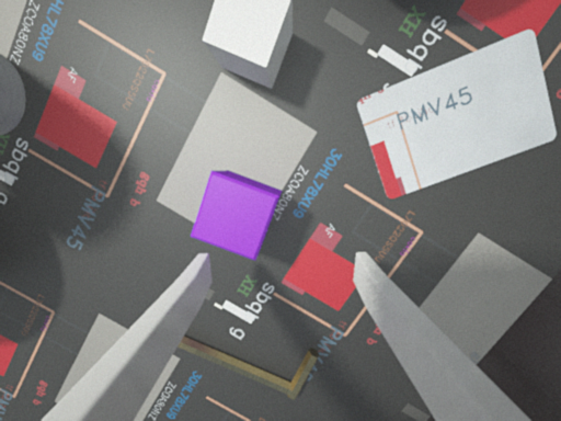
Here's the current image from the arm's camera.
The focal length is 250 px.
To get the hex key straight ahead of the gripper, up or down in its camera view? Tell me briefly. Shift down, then it points at the hex key.
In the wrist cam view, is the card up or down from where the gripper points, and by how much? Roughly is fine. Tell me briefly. 6 centimeters up in the wrist view.
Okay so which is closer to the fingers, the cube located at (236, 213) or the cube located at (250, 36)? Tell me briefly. Pretty sure it's the cube located at (236, 213).
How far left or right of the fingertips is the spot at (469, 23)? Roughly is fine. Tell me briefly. Estimate: 9 centimeters right.
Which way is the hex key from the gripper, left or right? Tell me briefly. Left, that's it.
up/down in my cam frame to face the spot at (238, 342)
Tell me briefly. Move the hand down.
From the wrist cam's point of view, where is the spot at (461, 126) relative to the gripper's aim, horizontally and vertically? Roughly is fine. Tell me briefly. 9 centimeters right and 6 centimeters up should do it.
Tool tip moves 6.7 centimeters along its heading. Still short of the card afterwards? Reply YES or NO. NO
